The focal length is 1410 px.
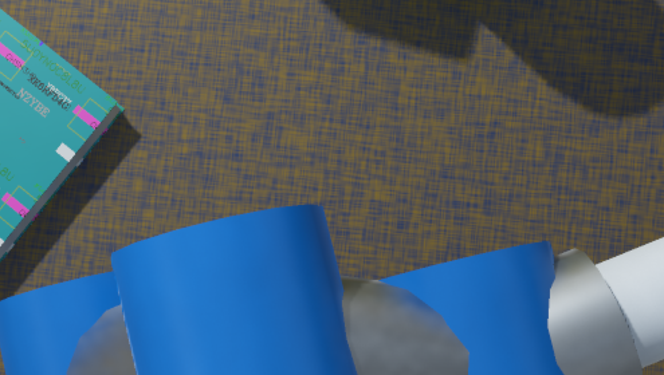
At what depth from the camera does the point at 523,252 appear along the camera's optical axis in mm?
682

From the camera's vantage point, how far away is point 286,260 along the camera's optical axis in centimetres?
61.5

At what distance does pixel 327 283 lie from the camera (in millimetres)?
631

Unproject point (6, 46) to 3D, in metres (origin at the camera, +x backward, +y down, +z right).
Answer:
(-0.899, -0.092, -0.211)

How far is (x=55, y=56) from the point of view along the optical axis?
89.7cm

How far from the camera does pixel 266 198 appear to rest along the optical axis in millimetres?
911

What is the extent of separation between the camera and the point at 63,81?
89.5cm

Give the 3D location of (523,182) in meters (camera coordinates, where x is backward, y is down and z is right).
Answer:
(-0.908, -0.003, 0.122)

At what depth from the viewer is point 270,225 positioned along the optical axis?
61.5 cm

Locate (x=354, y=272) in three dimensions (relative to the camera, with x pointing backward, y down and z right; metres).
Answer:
(-0.904, 0.055, 0.015)

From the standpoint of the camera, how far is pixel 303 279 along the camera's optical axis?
61.9cm

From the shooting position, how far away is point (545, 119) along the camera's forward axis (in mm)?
912
